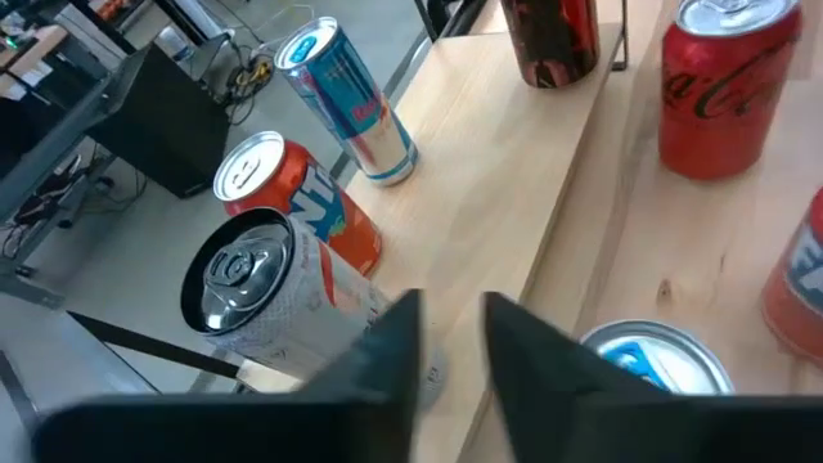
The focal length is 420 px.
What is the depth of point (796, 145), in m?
0.291
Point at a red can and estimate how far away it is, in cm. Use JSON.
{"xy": [729, 39], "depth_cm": 21.6}
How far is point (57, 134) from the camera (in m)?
2.021
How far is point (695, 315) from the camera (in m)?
0.263
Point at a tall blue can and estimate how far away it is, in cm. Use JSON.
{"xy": [318, 62], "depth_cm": 27.7}
